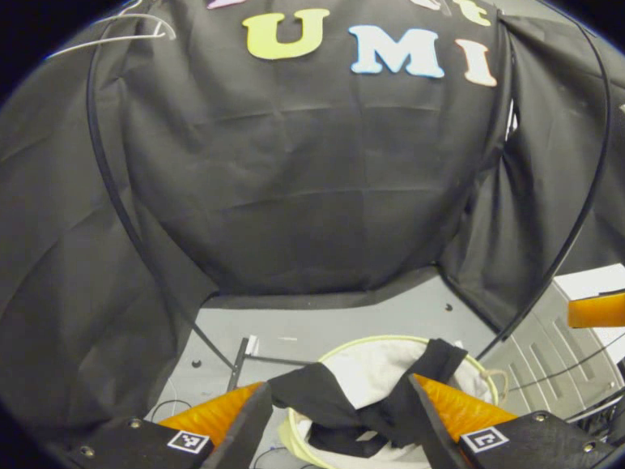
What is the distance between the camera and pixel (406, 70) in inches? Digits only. 31
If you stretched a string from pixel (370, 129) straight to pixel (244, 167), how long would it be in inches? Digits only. 20
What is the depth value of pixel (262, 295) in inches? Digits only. 51
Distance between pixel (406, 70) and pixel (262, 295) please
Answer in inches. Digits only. 54
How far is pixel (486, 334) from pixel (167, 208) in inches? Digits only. 63
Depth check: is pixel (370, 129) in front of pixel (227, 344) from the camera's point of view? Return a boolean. True
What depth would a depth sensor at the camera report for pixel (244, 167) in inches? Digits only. 37
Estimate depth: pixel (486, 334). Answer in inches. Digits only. 38
